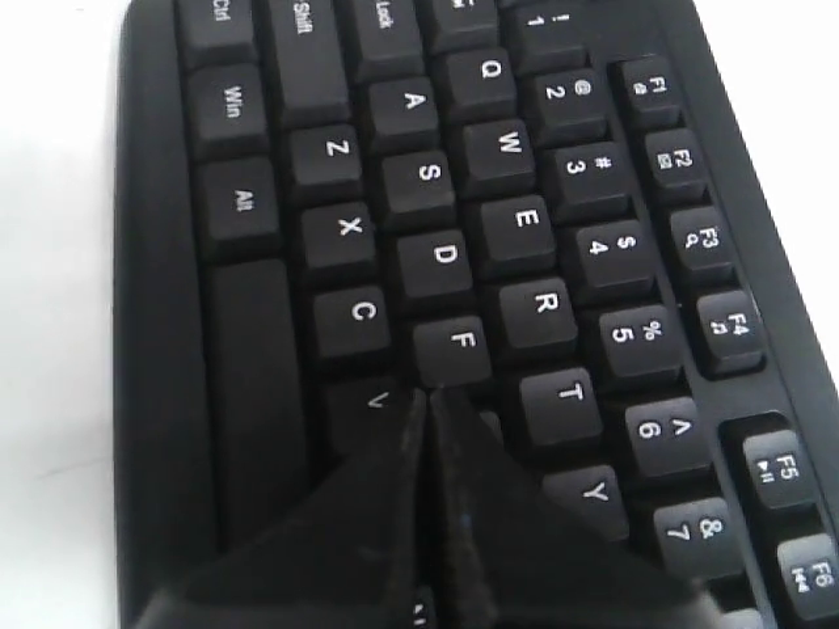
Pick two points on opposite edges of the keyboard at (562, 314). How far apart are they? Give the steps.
True size ≈ 14.7 cm
Edge pixels: (114, 314), (805, 314)
Size in pixels = 805 - 114 = 691 px
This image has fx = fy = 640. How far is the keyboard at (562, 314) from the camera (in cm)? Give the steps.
Distance from the camera = focal length × true size / size in pixels = 640 × 14.7 / 691 = 13.6 cm
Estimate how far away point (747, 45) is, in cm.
18.1
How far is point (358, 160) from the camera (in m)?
0.143
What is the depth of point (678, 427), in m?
0.127
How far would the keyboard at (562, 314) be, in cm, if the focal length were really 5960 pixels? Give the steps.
Distance from the camera = focal length × true size / size in pixels = 5960 × 14.7 / 691 = 126.8 cm
